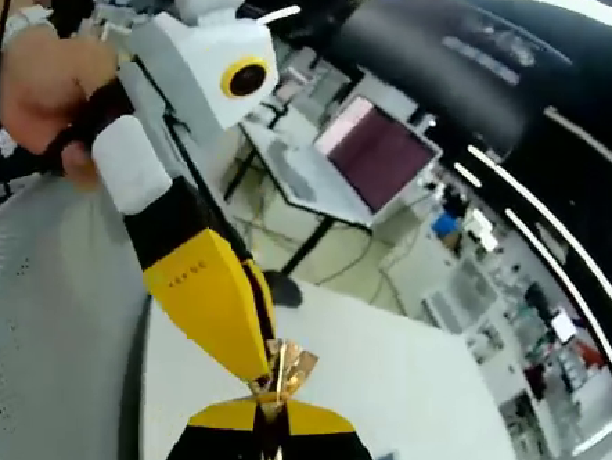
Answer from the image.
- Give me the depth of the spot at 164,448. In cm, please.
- roughly 19 centimetres
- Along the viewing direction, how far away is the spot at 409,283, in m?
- roughly 2.75 metres
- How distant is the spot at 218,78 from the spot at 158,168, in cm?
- roughly 7 centimetres
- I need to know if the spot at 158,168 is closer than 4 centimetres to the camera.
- no
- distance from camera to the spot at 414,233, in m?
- roughly 2.88 metres
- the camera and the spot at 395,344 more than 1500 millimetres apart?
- no
